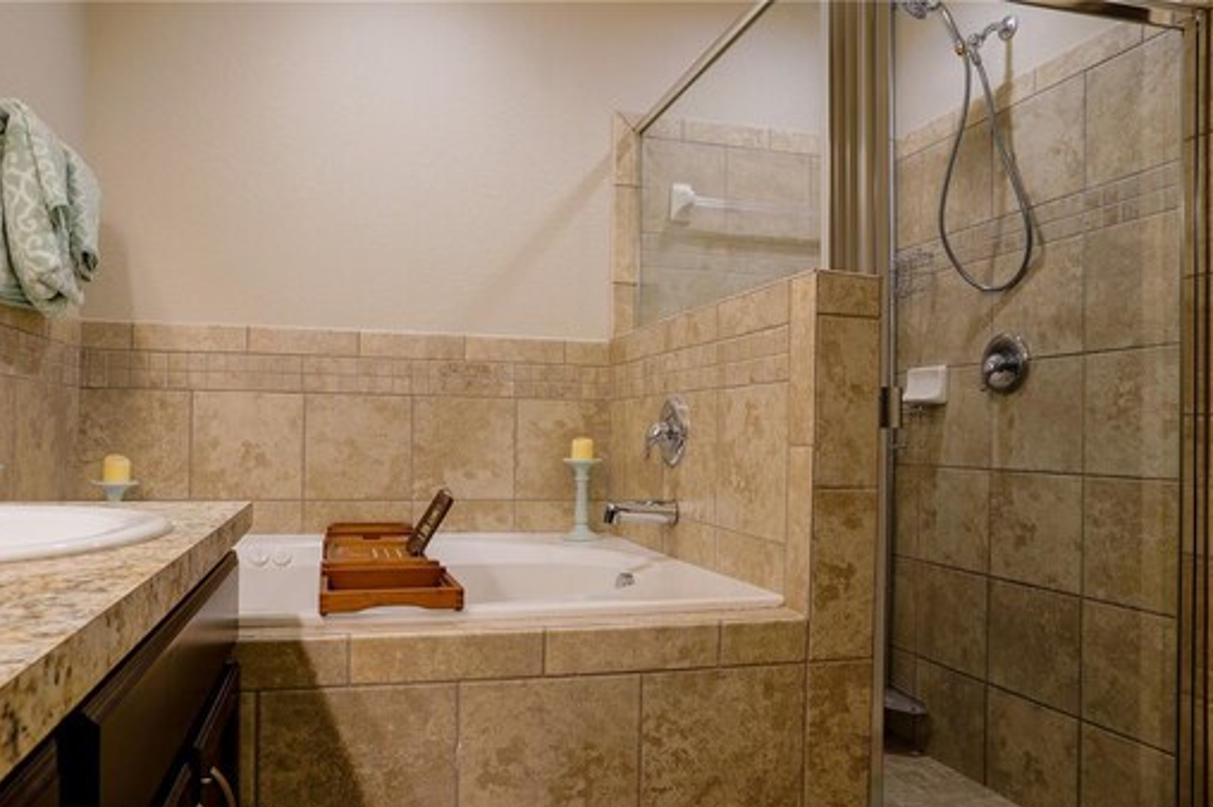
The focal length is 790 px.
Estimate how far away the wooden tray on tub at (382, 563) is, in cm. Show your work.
Edges: (317, 594), (464, 588)
Real size ≈ 27.6 cm
Apparent size = sqrt((464 - 317)^2 + (594 - 588)^2) = 147 px
Depth = focal length * real size / apparent size = 790 * 27.6 / 147 = 148.3 cm
